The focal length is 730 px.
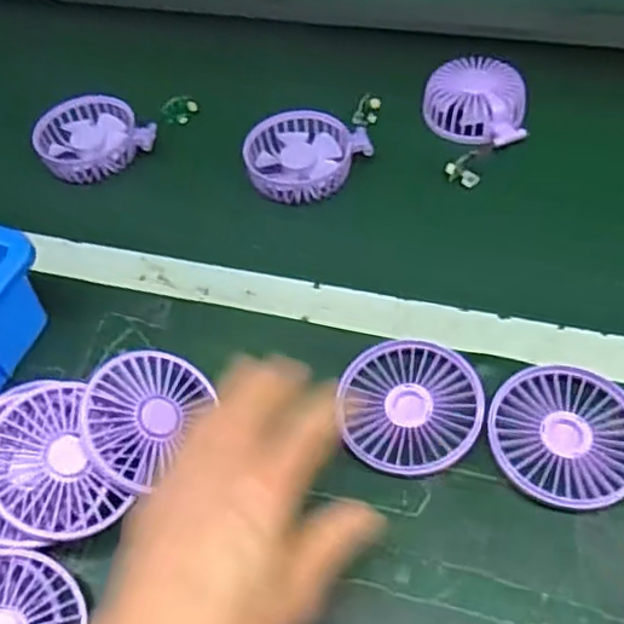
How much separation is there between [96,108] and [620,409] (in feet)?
1.68

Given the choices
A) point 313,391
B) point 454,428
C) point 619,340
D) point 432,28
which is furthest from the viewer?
point 432,28

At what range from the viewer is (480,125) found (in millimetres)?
623

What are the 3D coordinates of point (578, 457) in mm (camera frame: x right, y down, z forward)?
(153, 84, 420)

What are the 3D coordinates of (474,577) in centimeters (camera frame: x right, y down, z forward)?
(8.8, 14.3, 39.6)

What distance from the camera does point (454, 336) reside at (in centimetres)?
49.5

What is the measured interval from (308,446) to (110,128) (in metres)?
0.43

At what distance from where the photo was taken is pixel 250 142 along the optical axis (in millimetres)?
618

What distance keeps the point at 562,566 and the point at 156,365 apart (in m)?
0.26

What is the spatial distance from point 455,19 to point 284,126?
0.29m

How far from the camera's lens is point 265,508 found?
32.2cm

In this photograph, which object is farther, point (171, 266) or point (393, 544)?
point (171, 266)

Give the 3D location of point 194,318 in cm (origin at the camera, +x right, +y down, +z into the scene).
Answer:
(-8.5, 0.5, 52.2)

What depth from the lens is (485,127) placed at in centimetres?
62.2

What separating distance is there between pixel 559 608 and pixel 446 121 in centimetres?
40.4

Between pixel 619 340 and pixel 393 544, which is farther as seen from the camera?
pixel 619 340

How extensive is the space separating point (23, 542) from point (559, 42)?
26.68 inches

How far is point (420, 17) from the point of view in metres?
0.80

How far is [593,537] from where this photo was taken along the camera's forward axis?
15.99 inches

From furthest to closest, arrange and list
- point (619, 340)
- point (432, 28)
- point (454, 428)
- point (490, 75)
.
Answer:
point (432, 28) → point (490, 75) → point (619, 340) → point (454, 428)

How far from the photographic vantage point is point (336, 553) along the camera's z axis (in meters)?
0.34

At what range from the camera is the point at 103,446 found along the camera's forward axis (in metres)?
0.41

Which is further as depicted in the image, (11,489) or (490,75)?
(490,75)
